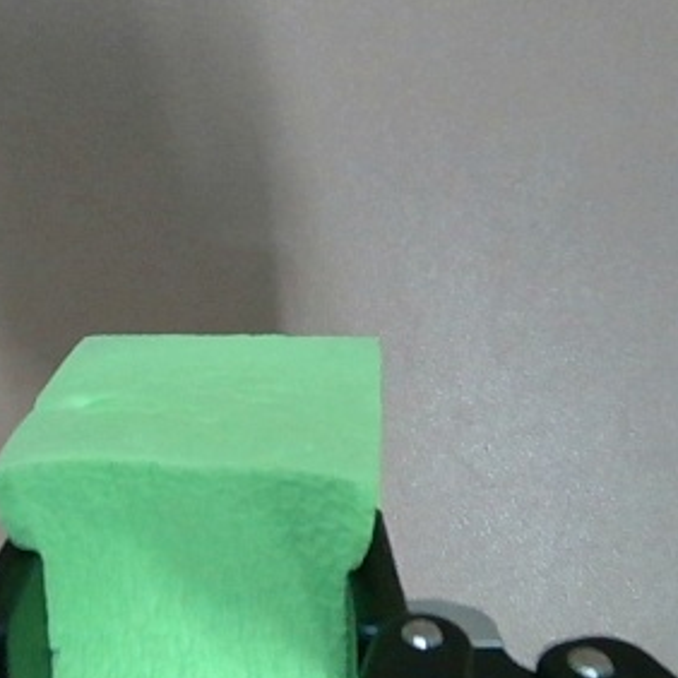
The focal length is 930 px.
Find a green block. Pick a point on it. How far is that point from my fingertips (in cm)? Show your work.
Where the fingertips would meet: pixel (202, 554), depth ≈ 16.4 cm
Green block: pixel (191, 477), depth ≈ 13.4 cm
Forward = object depth − fingertip depth = 13.4 − 16.4 = -3.0 cm
Right of the fingertips ≈ 0.0 cm
Down from the fingertips ≈ -2.2 cm
Total distance = √(forward² + right² + down²) = √((-3.0)² + 0.0² + (-2.2)²) = 3.7 cm
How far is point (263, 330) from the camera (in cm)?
26.1
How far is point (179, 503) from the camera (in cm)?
13.5
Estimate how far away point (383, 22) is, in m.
0.256
